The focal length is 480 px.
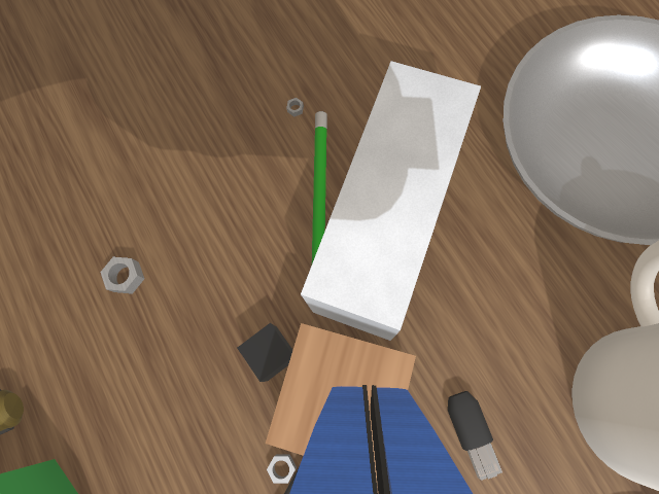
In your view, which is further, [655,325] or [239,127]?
[239,127]

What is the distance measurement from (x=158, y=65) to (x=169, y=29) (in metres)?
0.029

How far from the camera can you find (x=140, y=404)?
26.7cm

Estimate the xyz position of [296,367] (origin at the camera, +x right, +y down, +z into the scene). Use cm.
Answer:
(-1.5, 5.4, 21.5)

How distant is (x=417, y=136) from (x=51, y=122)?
243 mm

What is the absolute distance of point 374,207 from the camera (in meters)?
0.223

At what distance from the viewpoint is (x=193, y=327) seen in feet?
0.907

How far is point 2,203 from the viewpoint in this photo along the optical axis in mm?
304

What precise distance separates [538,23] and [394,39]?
0.094 metres

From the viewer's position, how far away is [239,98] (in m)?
0.314

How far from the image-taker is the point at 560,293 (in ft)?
0.885

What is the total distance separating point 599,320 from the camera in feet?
0.869

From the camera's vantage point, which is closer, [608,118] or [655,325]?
[655,325]

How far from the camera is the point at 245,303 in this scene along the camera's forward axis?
27.8 centimetres

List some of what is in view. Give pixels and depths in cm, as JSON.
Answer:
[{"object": "cube", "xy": [327, 369], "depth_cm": 21.4}, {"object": "plug", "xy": [474, 433], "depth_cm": 24.2}, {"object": "nut", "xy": [272, 468], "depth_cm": 24.8}, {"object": "pen", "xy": [319, 181], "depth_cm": 28.8}, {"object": "block", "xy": [267, 352], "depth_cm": 24.9}]

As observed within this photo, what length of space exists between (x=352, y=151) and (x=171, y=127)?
119 mm

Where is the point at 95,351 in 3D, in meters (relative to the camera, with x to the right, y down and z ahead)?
(-0.135, 0.060, 0.276)

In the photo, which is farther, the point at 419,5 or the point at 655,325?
the point at 419,5
